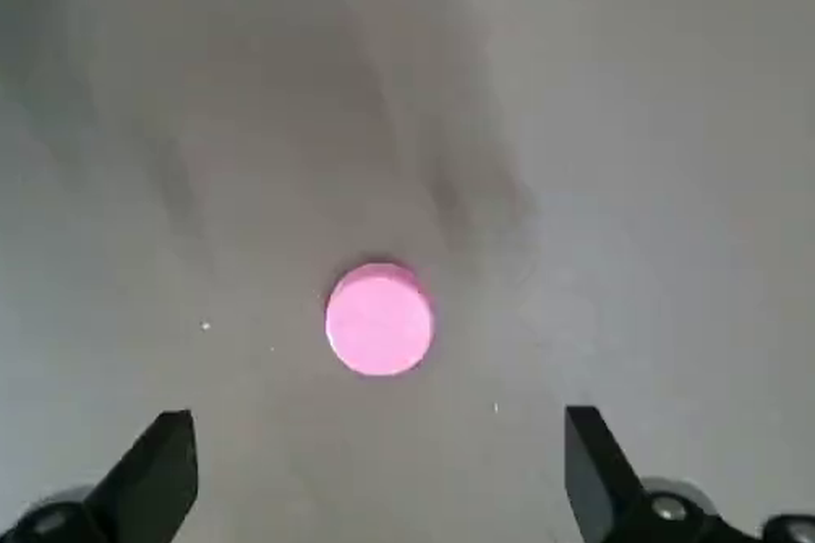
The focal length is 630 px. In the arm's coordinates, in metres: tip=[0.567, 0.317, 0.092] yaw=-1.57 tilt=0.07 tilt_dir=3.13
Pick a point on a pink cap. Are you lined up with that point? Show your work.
Pink cap: pixel (379, 321)
Where the gripper would land: (396, 310)
Gap right in the picture ≈ -0.006 m
Gap up in the picture ≈ -0.004 m
Picture right, in the arm's axes = (cos(yaw), sin(yaw)) = (cos(-1.57), sin(-1.57)) = (0.001, -1.000)
Picture up, in the arm's axes = (-sin(yaw), cos(yaw)) = (1.000, 0.001)
Move = gap right × picture right + gap up × picture up = -0.006 × (0.001, -1.000) + (-0.004) × (1.000, 0.001) = (-0.004, 0.006) m
New position = tip + move = (0.567, 0.317) + (-0.004, 0.006) = (0.563, 0.323) m
Length of the move = √((-0.004)² + 0.006²) = 0.007 m
Lined up (within 0.02 m)? 0.007 < 0.02, so yes
